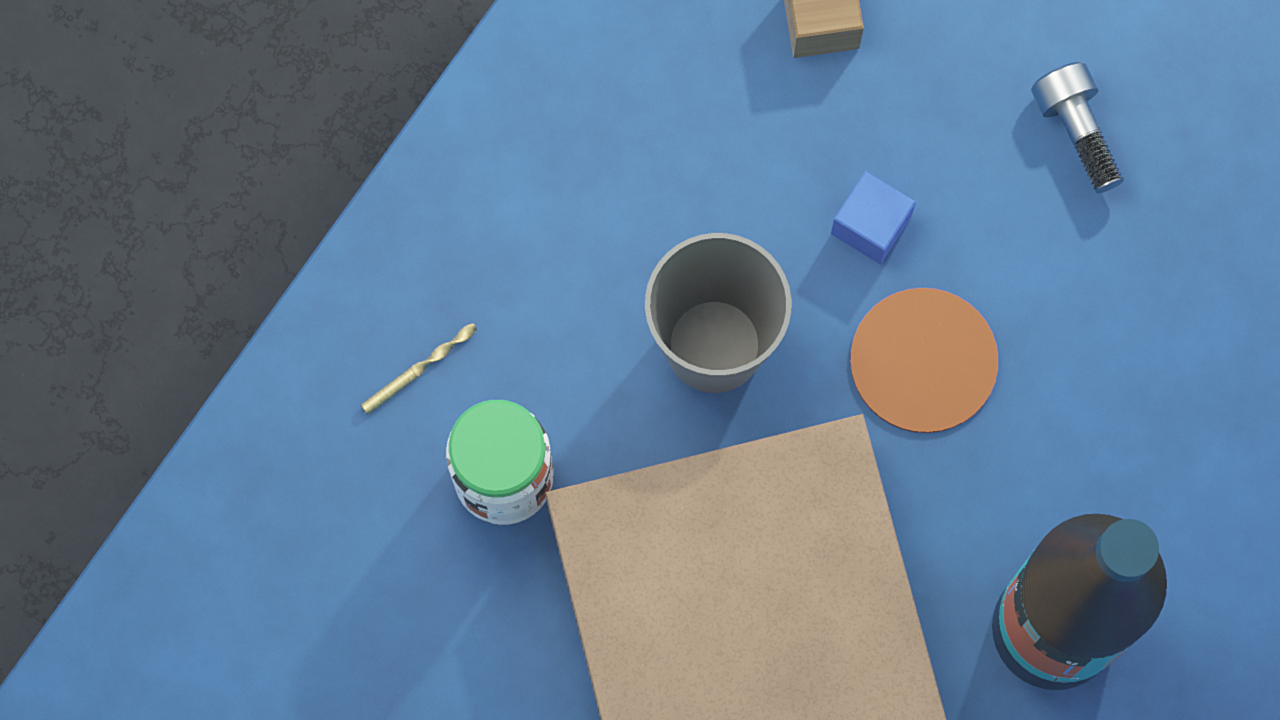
From the camera, how far is the jar at column 500, row 462, in feet? 5.9
What's the distance from my viewpoint to the bottle at column 1080, row 600, in feet? 5.4
Need depth of the cup at column 717, row 309 from the camera. I need it in feet. 6.3
Between the cup at column 717, row 309 and the bolt at column 1078, row 120, how far is it, in feet? 0.8
More than 4 ft between the camera and the bolt at column 1078, row 120? Yes
What distance separates the surface at column 390, row 582 from the camera, in feet? 6.2
Can you measure the jar at column 500, row 462 to the bottle at column 1080, row 600, in feet? 1.2
